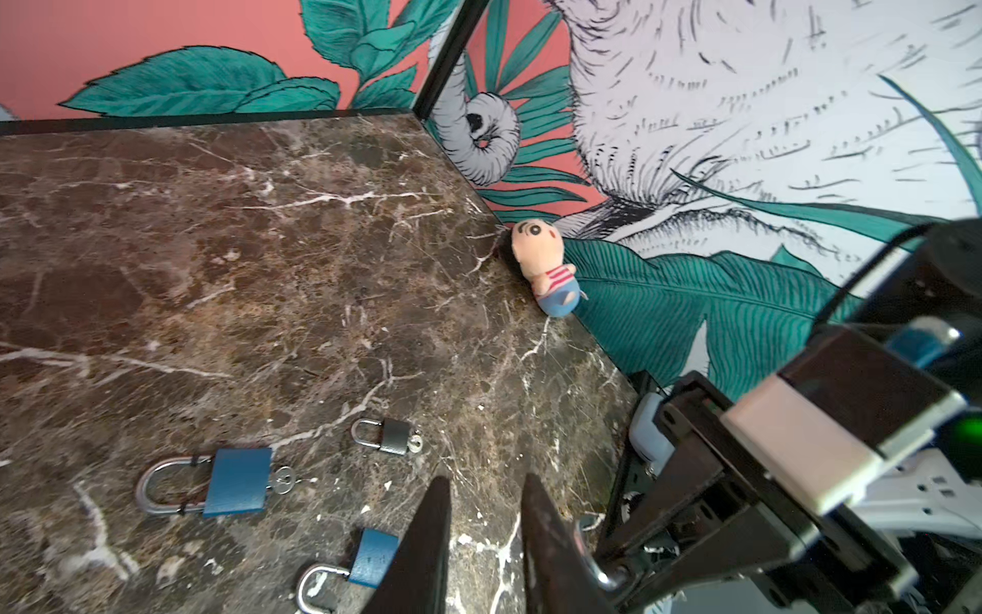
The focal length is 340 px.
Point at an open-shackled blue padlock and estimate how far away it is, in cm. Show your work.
Location: (240, 480)
Edge pixels: (212, 456), (218, 514)
Apparent size = √((218 - 212)² + (514 - 456)²) = 58 px
True size ≈ 4.4 cm
Distance = focal length × true size / apparent size = 340 × 4.4 / 58 = 25.8 cm
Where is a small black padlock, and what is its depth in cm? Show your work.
Location: (400, 438)
Edge pixels: (351, 427), (422, 442)
Apparent size = √((422 - 351)² + (442 - 427)²) = 73 px
True size ≈ 7.6 cm
Distance = focal length × true size / apparent size = 340 × 7.6 / 73 = 35.4 cm
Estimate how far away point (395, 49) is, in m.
0.606
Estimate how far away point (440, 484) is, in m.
0.088
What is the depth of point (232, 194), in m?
0.401
